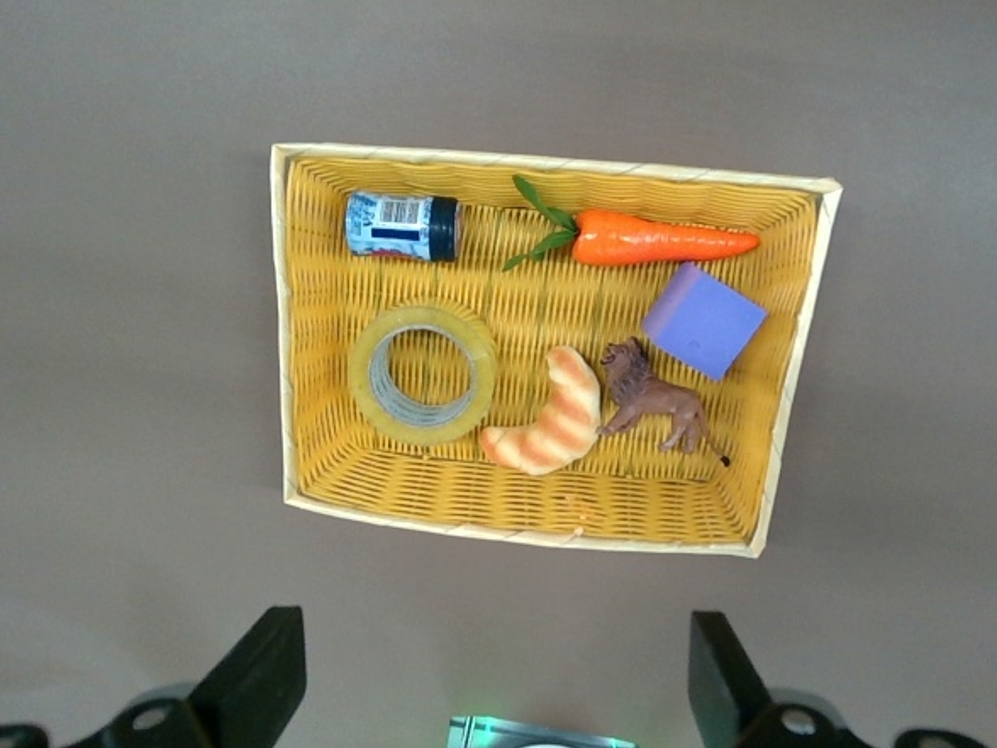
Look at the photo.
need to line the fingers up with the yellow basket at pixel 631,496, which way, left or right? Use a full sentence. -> Measured against the claw, the yellow basket at pixel 631,496 lies right.
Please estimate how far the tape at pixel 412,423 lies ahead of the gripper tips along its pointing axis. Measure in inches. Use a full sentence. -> Only counting the approach direction, the tape at pixel 412,423 is forward of the fingertip plane by 14.1 in.
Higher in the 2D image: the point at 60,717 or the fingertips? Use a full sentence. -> In the 2D image, the fingertips appear higher than the point at 60,717.
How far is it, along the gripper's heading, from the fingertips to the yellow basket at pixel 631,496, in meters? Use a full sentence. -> The yellow basket at pixel 631,496 lies ahead of the gripper tips, along the gripper axis, by 0.389 m.
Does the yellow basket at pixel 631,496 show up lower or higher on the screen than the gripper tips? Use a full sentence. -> The yellow basket at pixel 631,496 is higher in the photo.
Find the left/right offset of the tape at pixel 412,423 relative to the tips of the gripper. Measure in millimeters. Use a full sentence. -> The left/right displacement of the tape at pixel 412,423 relative to the tool tip is 92 mm to the left.
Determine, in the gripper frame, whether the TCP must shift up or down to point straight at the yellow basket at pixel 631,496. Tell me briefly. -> Move down.
